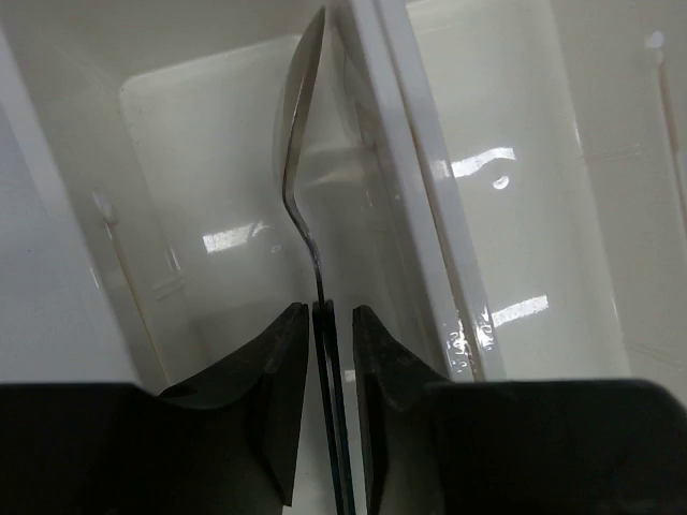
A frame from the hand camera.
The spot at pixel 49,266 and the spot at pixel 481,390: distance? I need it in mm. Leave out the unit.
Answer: 185
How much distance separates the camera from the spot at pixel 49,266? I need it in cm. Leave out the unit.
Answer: 16.5
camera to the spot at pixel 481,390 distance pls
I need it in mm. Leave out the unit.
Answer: 33
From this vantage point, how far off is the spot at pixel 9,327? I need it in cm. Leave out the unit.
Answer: 16.6
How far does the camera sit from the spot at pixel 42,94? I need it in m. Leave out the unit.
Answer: 0.117
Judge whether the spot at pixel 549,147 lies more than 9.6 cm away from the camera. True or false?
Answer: true
